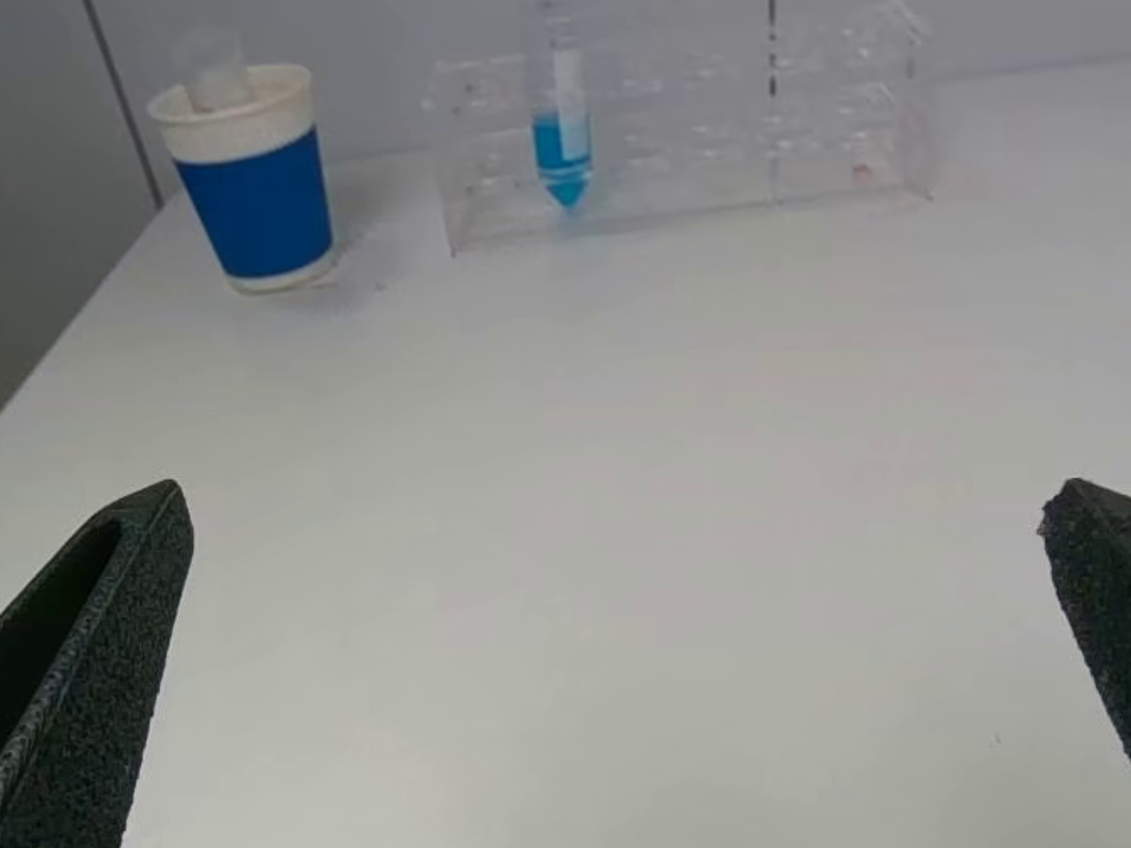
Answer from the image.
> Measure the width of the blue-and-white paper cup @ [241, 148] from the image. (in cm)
6.4 cm.
